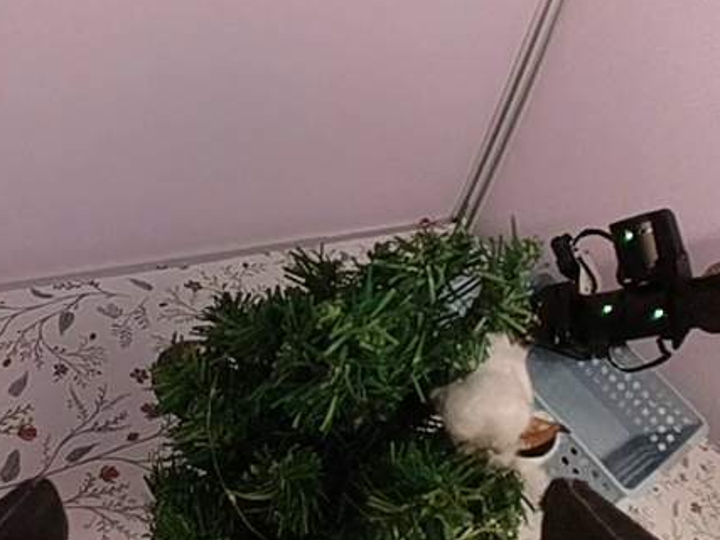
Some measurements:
What's the distance to the spot at pixel x=285, y=372 from the camera position? 205 millimeters
At what distance from the camera does the spot at pixel x=542, y=326 appear? 619 millimeters
Is the spot at pixel x=510, y=505 located more distant from the camera compared to the spot at pixel x=21, y=91? Reply YES or NO. NO
Estimate how far from the lens the spot at pixel x=31, y=309 is. 485 millimeters
What's the camera depth reading for the spot at pixel x=413, y=287? 218 millimeters
Can you tell how far the spot at pixel x=658, y=149 is from the camera? 731 millimeters
